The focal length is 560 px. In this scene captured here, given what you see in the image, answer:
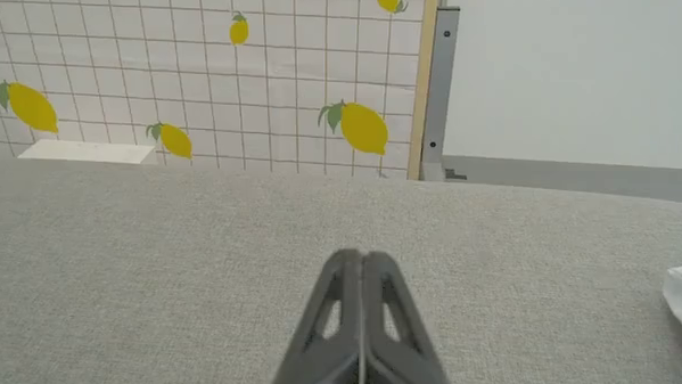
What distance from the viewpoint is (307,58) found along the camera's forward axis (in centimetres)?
91.3

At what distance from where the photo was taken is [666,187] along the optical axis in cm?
116.6

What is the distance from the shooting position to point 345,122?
960mm

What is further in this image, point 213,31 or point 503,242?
point 213,31

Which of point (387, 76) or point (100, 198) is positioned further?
point (387, 76)

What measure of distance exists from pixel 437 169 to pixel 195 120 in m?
0.471

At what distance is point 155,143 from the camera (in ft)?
3.326

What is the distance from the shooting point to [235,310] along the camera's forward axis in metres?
0.305

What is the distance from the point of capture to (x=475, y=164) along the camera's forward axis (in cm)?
117.1

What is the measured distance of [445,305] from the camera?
31.8 cm

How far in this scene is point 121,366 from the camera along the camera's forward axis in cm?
26.9

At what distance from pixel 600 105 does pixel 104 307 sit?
1.017 m

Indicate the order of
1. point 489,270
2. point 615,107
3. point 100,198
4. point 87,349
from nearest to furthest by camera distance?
point 87,349 → point 489,270 → point 100,198 → point 615,107

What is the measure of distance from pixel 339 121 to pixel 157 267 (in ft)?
2.139

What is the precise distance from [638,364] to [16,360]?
31.4 centimetres

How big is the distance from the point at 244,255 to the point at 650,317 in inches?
9.61

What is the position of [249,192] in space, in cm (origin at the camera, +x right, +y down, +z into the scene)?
(-6.9, 0.1, 42.7)

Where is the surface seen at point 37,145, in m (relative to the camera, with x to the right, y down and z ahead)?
(-0.553, -0.084, 1.018)

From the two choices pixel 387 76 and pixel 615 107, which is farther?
pixel 615 107

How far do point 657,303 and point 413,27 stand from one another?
63.3 centimetres

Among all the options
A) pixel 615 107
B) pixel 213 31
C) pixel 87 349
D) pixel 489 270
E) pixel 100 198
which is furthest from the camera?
pixel 615 107

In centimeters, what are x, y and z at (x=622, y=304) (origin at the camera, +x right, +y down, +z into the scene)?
(16.7, 6.7, 32.9)

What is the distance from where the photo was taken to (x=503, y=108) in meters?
1.097
